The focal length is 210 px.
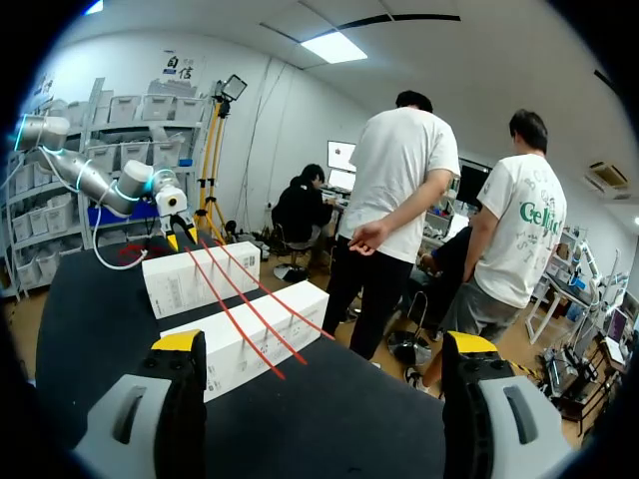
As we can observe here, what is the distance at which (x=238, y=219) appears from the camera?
269.2 cm

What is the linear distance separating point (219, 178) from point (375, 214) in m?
2.190

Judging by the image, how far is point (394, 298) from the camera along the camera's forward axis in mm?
848

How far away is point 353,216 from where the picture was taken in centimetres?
84.9

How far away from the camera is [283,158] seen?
2.888m

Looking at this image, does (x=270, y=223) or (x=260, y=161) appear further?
(x=270, y=223)

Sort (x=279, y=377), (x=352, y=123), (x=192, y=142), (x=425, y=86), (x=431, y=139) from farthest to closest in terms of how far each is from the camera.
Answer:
(x=352, y=123) > (x=425, y=86) > (x=192, y=142) > (x=431, y=139) > (x=279, y=377)

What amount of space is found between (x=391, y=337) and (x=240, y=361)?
1.440 m

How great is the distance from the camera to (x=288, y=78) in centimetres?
231.7

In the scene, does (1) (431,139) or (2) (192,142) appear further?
(2) (192,142)

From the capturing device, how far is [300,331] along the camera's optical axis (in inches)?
12.98

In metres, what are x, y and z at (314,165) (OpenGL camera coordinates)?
(-0.108, 0.764, -1.938)

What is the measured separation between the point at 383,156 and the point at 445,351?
2.563 feet

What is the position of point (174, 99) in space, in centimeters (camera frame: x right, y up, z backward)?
(-129.2, 124.0, -111.9)

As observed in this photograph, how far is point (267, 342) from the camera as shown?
0.270 meters

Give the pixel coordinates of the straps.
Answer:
(243, 296)

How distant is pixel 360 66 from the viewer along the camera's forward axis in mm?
2073

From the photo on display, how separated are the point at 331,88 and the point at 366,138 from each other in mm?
3174
